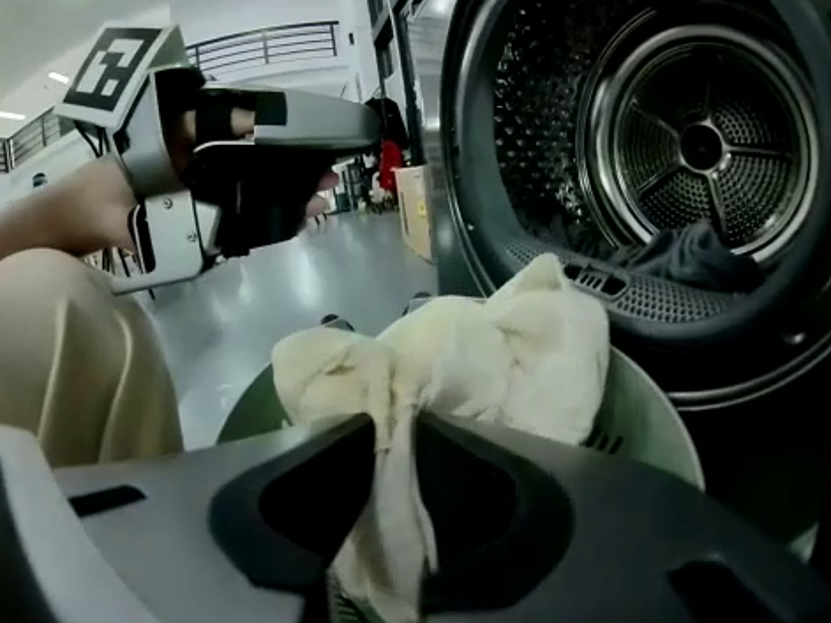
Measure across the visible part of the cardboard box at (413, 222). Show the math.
Actual size ≈ 46.7 cm
Opposite edges: (410, 169), (416, 253)
Size in the image = √((416 - 410)² + (253 - 169)²) = 84 px
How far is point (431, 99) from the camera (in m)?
0.374
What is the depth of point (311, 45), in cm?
396.8
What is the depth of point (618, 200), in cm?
51.4
